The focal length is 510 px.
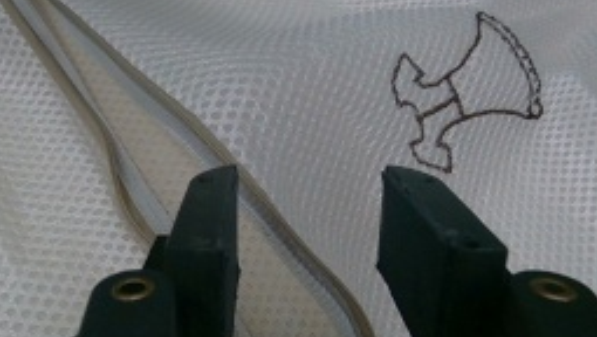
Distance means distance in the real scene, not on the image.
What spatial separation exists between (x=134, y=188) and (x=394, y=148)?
0.304ft

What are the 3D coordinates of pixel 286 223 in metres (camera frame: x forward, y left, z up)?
(0.135, 0.003, -0.015)

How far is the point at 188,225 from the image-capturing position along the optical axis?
7.9 cm

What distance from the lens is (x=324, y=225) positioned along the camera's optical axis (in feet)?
0.527

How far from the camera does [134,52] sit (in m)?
0.154

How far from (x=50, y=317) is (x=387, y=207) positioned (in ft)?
0.358

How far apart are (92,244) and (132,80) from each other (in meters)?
0.054

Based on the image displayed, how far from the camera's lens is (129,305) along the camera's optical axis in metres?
0.065

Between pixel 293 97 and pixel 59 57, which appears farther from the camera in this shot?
pixel 59 57

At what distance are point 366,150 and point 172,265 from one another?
0.115 m

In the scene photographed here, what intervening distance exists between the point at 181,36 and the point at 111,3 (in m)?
0.039

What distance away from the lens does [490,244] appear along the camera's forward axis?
0.246 feet

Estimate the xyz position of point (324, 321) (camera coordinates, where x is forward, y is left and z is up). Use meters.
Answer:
(0.164, -0.008, -0.049)

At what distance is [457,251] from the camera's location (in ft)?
0.240

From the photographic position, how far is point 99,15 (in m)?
0.166

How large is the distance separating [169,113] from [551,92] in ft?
0.532

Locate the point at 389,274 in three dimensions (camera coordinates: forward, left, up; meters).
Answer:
(0.096, -0.017, -0.020)

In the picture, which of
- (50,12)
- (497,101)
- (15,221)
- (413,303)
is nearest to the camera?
(413,303)

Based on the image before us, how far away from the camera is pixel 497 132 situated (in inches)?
8.13

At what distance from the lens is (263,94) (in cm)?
15.2

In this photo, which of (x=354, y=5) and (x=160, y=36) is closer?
(x=160, y=36)

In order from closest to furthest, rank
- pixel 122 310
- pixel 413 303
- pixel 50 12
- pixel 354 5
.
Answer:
pixel 122 310 → pixel 413 303 → pixel 50 12 → pixel 354 5

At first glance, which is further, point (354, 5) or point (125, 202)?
point (354, 5)
